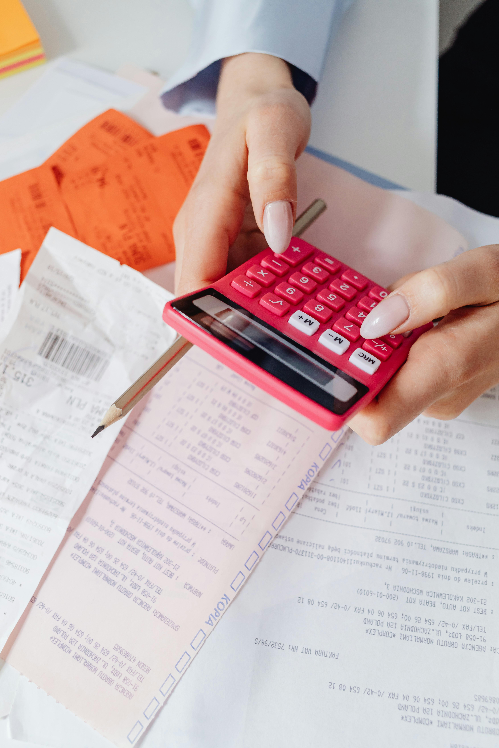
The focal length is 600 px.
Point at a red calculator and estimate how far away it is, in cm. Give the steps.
Position in the image: (295, 330)
Endpoints: (176, 298), (399, 368)
Size in pixels = sqrt((399 - 176)^2 + (368 - 298)^2) = 234 px
Physical size: about 10.7 cm
Distance = focal length * physical size / size in pixels = 600 * 10.7 / 234 = 27.4 cm
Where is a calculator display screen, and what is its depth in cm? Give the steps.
Position in the image: (271, 350)
Endpoints: (186, 298), (355, 401)
Size in pixels = sqrt((355 - 186)^2 + (401 - 298)^2) = 198 px
Physical size: about 8.7 cm
Distance = focal length * physical size / size in pixels = 600 * 8.7 / 198 = 26.4 cm
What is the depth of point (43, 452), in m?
0.322
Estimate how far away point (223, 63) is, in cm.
42.0
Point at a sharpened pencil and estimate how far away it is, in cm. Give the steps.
Position in the image: (182, 347)
Endpoints: (92, 437), (323, 201)
Size in pixels = sqrt((323 - 92)^2 + (437 - 201)^2) = 330 px
Physical size: about 15.3 cm
Distance = focal length * physical size / size in pixels = 600 * 15.3 / 330 = 27.8 cm
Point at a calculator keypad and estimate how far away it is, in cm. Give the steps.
Position in the image: (317, 305)
Endpoints: (248, 262), (390, 354)
Size in pixels = sqrt((390 - 248)^2 + (354 - 262)^2) = 169 px
Physical size: about 8.3 cm
Distance = focal length * physical size / size in pixels = 600 * 8.3 / 169 = 29.5 cm
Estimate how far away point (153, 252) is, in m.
0.382
